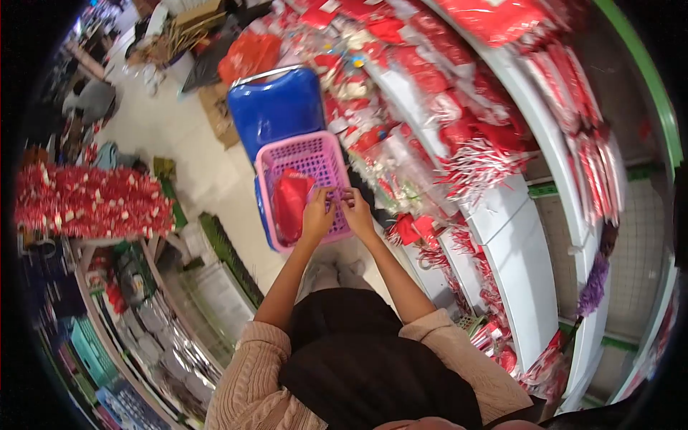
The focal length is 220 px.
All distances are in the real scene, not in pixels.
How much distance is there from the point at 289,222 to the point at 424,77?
0.668 meters

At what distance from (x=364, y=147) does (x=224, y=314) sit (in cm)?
126.1

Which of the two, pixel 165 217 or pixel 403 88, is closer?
pixel 403 88

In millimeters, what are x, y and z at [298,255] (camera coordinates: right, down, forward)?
(-118, 84, 460)

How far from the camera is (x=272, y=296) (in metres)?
0.411

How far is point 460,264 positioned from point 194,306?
1388 millimetres

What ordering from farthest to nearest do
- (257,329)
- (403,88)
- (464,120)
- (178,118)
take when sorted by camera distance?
(178,118) → (403,88) → (464,120) → (257,329)

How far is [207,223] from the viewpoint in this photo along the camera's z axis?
119.5cm

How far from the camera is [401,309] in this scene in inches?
17.21

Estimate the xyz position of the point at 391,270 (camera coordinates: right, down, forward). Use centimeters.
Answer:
(8.1, 11.4, 45.4)

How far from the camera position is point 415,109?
61.5 centimetres

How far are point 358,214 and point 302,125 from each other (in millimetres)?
498

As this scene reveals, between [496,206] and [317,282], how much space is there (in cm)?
74.0

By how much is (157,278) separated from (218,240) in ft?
1.649

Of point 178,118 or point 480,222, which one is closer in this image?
point 480,222

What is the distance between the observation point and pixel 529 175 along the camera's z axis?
2.839 ft

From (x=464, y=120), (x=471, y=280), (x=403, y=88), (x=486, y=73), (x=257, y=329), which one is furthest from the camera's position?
(x=471, y=280)

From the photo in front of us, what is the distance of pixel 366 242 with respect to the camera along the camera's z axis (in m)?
0.484

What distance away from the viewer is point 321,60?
653 mm

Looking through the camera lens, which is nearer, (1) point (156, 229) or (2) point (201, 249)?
(1) point (156, 229)

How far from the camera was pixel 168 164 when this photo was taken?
1.141m

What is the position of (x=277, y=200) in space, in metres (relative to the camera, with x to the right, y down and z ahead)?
(-0.288, -0.062, 0.808)

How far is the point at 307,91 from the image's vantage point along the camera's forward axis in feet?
2.177
